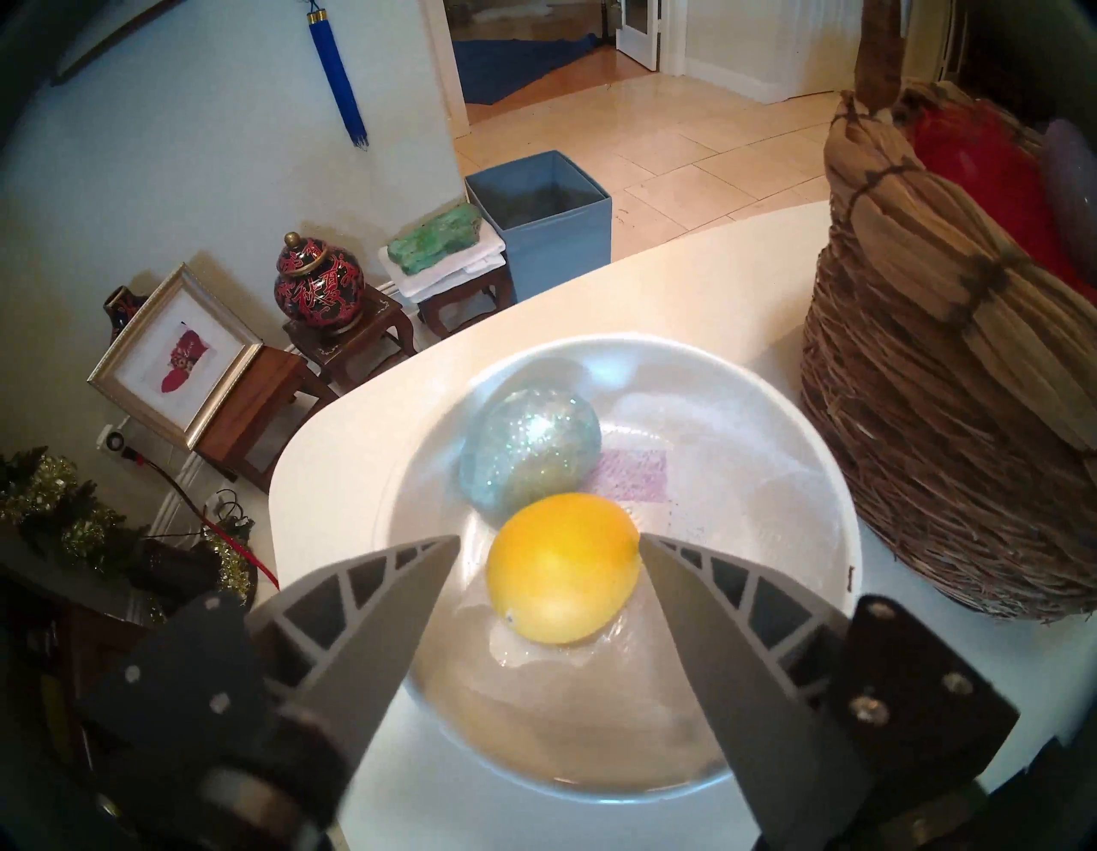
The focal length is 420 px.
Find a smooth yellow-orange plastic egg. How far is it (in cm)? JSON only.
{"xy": [562, 567], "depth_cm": 11.0}
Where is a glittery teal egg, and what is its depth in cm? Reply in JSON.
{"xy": [530, 454], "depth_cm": 13.3}
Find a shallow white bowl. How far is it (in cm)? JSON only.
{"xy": [790, 415], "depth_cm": 12.5}
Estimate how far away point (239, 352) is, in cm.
90.5
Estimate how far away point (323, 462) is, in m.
0.197
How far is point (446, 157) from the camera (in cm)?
109.3
